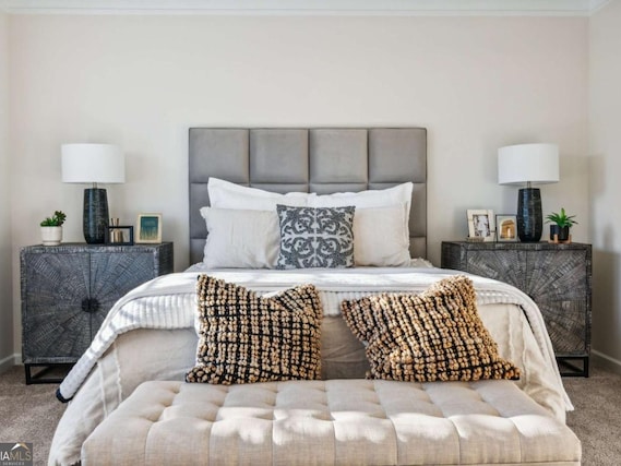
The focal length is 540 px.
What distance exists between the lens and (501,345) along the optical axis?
84.1 inches

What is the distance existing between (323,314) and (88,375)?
0.92 metres

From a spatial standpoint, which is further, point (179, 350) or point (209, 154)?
point (209, 154)

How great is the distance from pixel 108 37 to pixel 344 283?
2638 millimetres

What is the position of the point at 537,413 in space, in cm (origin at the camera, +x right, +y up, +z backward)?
(64, -51, -154)

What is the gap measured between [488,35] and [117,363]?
3.25 meters

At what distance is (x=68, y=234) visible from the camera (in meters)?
3.75

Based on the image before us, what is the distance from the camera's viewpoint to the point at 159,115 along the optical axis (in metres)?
3.76

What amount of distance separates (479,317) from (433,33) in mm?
2433

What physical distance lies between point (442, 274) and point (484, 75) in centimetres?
188

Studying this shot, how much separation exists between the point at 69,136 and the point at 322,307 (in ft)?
8.30

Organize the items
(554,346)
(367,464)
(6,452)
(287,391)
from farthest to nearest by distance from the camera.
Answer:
(554,346), (6,452), (287,391), (367,464)

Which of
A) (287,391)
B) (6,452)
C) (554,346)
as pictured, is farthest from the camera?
(554,346)

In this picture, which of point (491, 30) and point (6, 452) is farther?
point (491, 30)

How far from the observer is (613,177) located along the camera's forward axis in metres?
3.51

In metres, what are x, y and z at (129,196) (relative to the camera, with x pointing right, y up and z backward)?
(-1.25, 0.25, -3.77)

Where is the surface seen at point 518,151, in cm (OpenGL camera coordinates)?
(132, 52, -345)

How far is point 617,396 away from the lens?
294 cm

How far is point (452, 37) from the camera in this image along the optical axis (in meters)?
3.80

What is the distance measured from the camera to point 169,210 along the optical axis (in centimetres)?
377

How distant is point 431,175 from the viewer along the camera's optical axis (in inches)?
150

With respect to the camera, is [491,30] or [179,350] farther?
[491,30]

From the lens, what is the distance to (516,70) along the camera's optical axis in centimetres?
381
